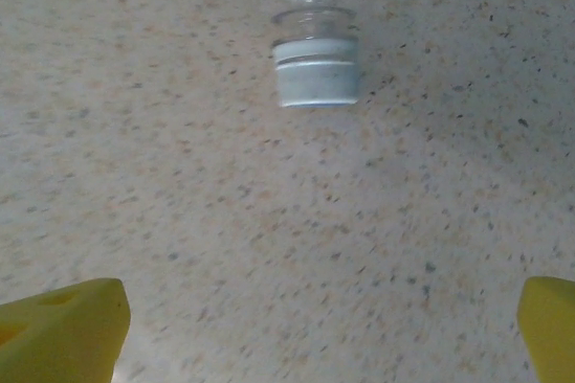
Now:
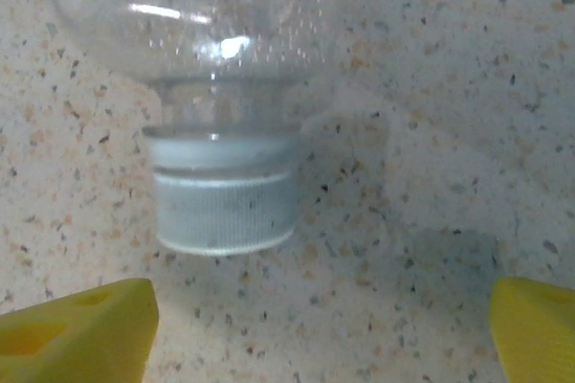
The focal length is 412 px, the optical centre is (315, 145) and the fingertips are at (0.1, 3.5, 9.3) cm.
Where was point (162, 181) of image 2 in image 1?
[282, 67]
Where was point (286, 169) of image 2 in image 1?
[352, 59]
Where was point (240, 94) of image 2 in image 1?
[323, 21]
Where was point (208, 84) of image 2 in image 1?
[306, 15]
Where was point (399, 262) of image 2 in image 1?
[423, 137]
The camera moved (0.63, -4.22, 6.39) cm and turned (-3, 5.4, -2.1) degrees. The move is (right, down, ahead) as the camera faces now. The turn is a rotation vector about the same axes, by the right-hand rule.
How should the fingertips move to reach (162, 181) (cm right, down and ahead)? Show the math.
In image 1: (282, 67)
Lens distortion: small
Corrected for the turn = (282, 67) rotated by (3, -5.4, 2.1) degrees = (245, 41)
Disparity in y = 41 - 181 = -140 px
Pixels from centre = 41 - 145 = -104 px
Depth = (focal length × move down - pixels from centre × move ahead) / disparity = (412 × (-4.22) - (-104) × 6.39) / (-140) = (-1738.64 - (-664.56)) / (-140) = -1074.08 / (-140) = 7.7 cm
Right of the camera = (x - centre x) × depth / focal length = (162 - 315) × 7.7 / 412 = -2.9 cm
Down from the camera = (y - centre y) × depth / focal length = (181 - 145) × 7.7 / 412 = 0.7 cm
From the fingertips = (right, down, depth) - fingertips = (-2.9, 0.7, 7.7) - (0.1, 3.5, 9.3) = (-3.0, -2.8, -1.6) cm
Between the fingers? no
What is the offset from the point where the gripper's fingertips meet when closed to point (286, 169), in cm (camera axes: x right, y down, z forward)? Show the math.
In image 1: (352, 59)
Lens distortion: small
Corrected for the turn = (352, 59) rotated by (3, -5.4, 2.1) degrees = (317, 37)
Disparity in y = 37 - 169 = -132 px
Pixels from centre = 37 - 145 = -108 px
Depth = (focal length × move down - pixels from centre × move ahead) / disparity = (412 × (-4.22) - (-108) × 6.39) / (-132) = (-1738.64 - (-690.12)) / (-132) = -1048.52 / (-132) = 7.9 cm
Right of the camera = (x - centre x) × depth / focal length = (286 - 315) × 7.9 / 412 = -0.6 cm
Down from the camera = (y - centre y) × depth / focal length = (169 - 145) × 7.9 / 412 = 0.5 cm
From the fingertips = (right, down, depth) - fingertips = (-0.6, 0.5, 7.9) - (0.1, 3.5, 9.3) = (-0.7, -3.0, -1.4) cm
Between the fingers? no
